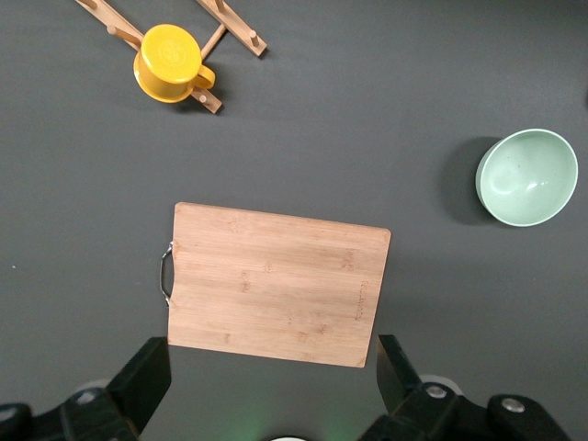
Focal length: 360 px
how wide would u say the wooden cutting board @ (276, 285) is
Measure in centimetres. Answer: 32.5 centimetres
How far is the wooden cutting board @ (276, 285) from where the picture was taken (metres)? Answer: 0.560 metres
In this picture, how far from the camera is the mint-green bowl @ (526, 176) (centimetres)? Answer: 52.5 centimetres
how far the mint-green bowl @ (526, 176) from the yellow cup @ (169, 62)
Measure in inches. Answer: 20.3 inches
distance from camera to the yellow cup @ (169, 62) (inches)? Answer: 16.0 inches
